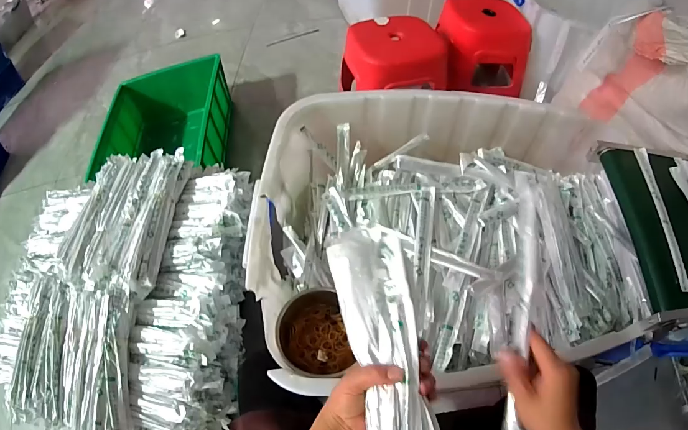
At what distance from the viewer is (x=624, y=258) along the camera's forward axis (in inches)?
22.55

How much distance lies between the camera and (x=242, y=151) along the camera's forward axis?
1208 mm

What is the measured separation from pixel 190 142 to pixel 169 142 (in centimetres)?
12.4

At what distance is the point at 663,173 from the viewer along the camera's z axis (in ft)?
1.73

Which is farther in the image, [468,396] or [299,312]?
[468,396]

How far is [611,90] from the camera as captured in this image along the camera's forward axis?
2.407 feet

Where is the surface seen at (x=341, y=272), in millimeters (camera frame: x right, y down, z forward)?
(-3, 55, 366)

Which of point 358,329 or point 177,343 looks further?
point 177,343

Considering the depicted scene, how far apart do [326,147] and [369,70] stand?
331 millimetres

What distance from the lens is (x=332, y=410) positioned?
337mm

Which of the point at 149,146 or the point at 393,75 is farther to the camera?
the point at 149,146

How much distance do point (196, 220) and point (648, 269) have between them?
0.77 meters

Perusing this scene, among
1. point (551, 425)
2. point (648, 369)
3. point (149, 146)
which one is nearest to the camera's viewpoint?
point (551, 425)

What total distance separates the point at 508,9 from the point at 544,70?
233 mm

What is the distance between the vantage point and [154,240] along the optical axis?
2.015 ft

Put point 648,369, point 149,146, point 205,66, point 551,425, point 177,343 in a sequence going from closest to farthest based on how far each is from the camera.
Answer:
point 551,425 → point 177,343 → point 648,369 → point 205,66 → point 149,146

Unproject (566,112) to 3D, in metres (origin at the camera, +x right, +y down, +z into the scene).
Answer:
(0.450, -0.226, 0.678)

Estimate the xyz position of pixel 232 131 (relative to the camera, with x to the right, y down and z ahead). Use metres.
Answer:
(-0.382, -0.284, 1.240)

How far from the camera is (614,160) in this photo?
0.57 meters

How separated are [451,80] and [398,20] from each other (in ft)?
0.82

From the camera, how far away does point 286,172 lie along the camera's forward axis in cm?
68.4

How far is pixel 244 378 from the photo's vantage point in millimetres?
466

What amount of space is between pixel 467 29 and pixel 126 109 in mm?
1162
